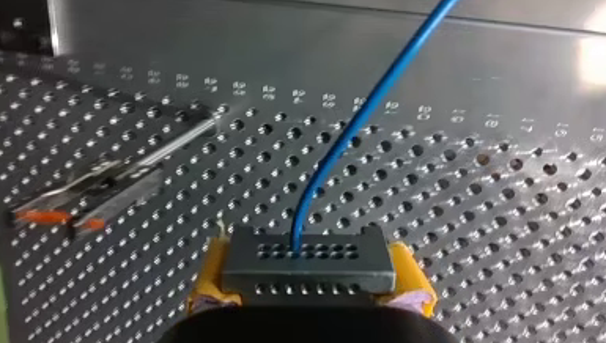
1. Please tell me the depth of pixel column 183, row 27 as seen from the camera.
It's about 0.31 meters away.
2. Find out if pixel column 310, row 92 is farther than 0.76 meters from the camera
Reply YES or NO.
NO
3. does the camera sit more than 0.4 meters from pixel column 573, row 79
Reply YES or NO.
NO
